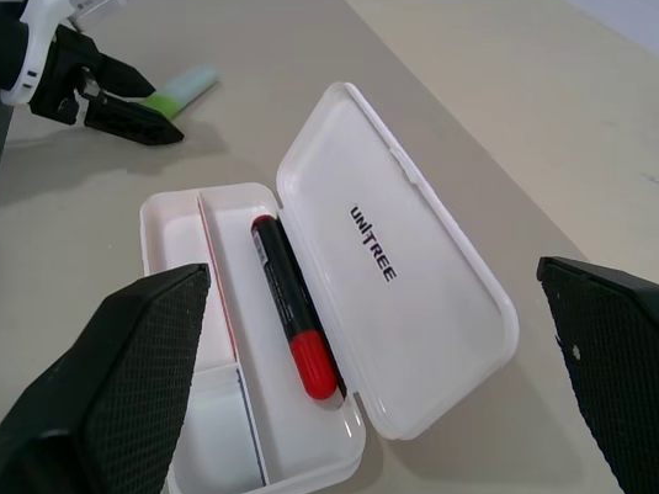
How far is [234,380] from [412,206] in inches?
5.10

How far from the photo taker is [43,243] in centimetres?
31.5

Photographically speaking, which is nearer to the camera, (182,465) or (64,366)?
(64,366)

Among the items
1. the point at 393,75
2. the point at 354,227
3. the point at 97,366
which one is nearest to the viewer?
the point at 97,366

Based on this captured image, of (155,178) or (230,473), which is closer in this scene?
(230,473)

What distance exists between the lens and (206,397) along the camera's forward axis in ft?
0.820

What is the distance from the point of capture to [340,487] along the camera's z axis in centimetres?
23.0

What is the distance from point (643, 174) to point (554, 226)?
15.5 centimetres

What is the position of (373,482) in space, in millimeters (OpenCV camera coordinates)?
(21, 113, 234)

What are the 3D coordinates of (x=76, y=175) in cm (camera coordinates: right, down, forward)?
(-18.9, -5.4, 36.4)

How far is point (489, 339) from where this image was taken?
194 millimetres

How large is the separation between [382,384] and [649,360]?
178mm

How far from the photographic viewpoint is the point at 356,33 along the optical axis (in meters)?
0.634

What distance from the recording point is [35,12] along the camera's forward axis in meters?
0.323

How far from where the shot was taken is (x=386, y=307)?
0.245 m

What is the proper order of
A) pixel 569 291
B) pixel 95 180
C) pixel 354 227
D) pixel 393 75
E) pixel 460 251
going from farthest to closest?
pixel 393 75, pixel 95 180, pixel 354 227, pixel 460 251, pixel 569 291

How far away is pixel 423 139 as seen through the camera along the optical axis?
0.463 metres

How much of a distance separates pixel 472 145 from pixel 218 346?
12.50 inches

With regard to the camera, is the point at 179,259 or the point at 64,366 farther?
the point at 179,259

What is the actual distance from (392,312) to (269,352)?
0.076 meters

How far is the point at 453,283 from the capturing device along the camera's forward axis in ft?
0.698

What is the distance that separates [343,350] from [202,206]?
5.66 inches

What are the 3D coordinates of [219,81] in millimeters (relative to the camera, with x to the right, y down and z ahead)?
(-111, -167, 491)
